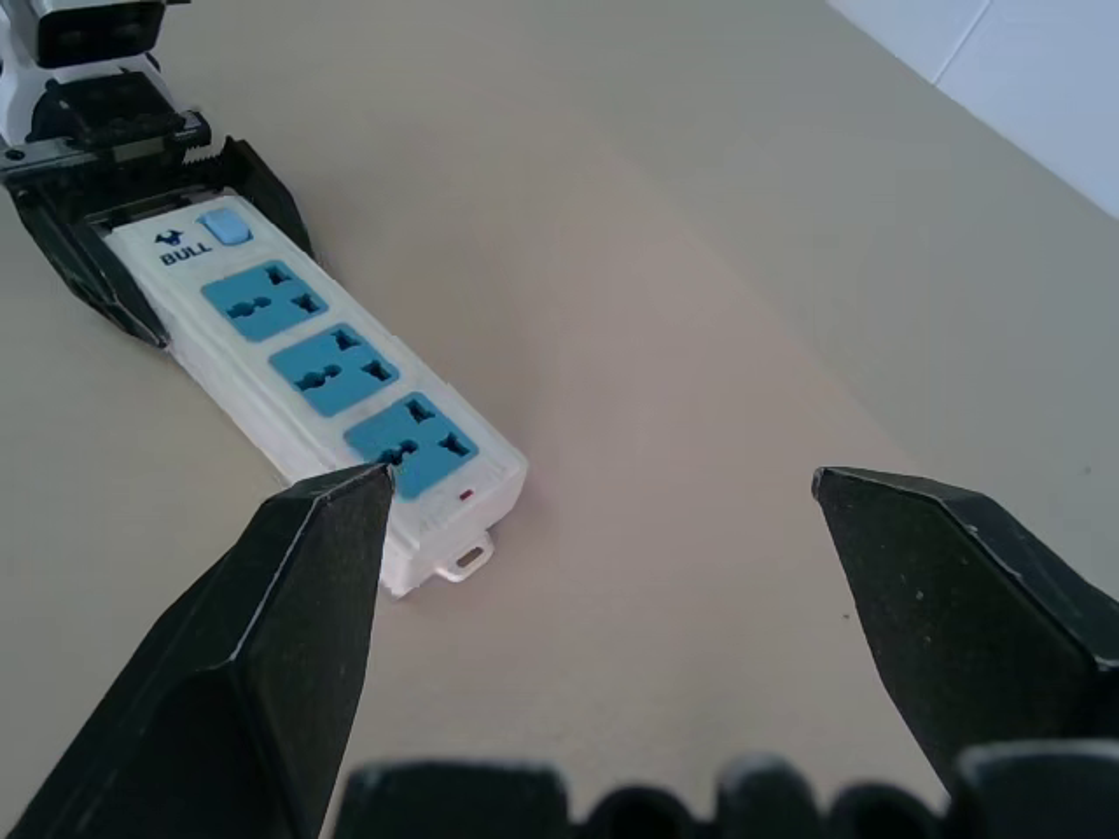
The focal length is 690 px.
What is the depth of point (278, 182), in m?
0.283
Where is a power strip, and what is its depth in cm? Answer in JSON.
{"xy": [320, 385], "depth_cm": 23.0}
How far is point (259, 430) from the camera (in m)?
0.236
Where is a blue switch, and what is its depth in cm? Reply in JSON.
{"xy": [222, 222], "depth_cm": 25.8}
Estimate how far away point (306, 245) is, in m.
0.276
